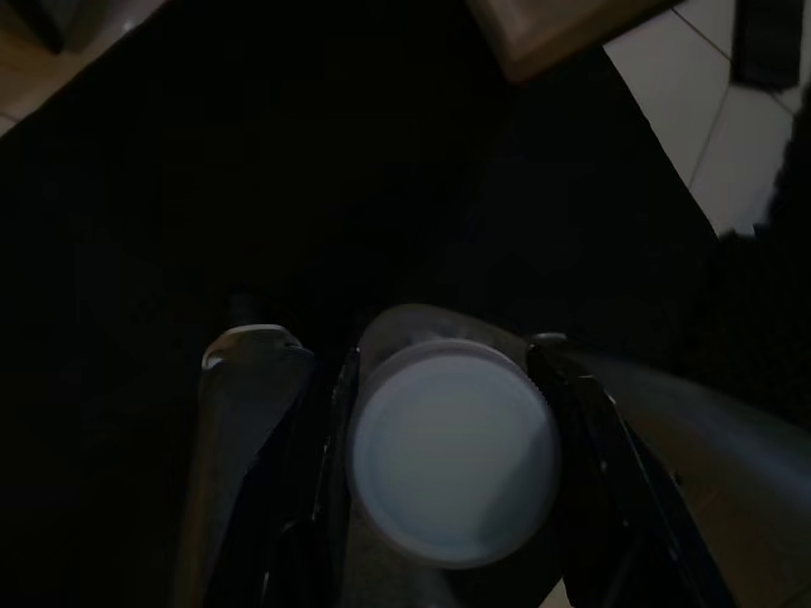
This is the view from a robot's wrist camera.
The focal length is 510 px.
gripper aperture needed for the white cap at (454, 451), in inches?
~1.3 in
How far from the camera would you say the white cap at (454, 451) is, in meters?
~0.082 m
